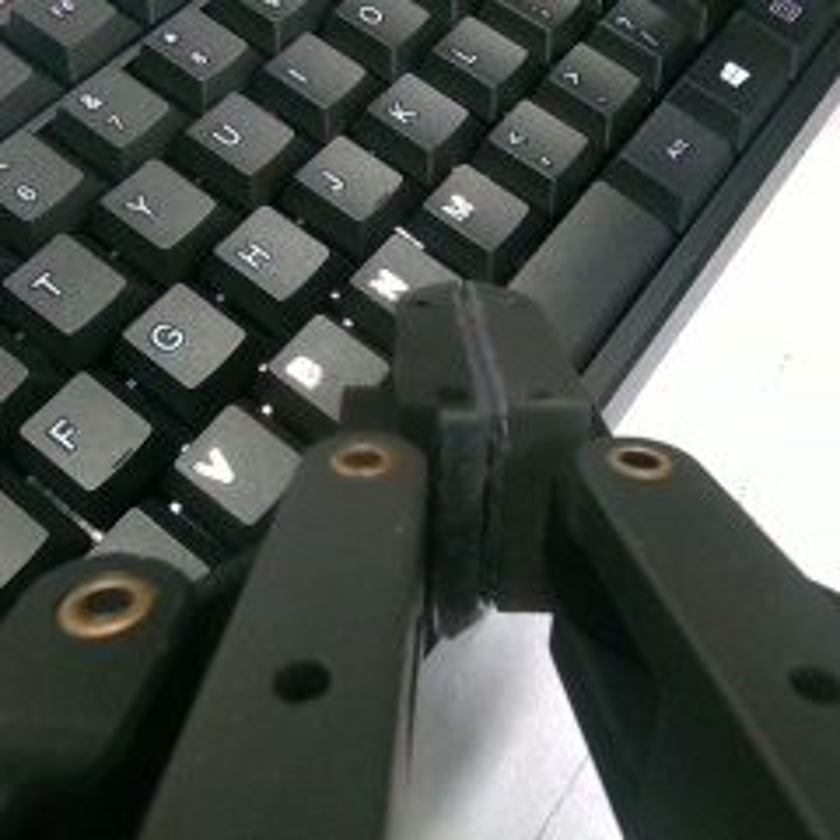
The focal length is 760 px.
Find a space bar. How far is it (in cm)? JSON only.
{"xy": [593, 264], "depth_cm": 12.3}
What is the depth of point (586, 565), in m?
0.072
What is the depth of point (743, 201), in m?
0.136
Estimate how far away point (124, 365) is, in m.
0.110
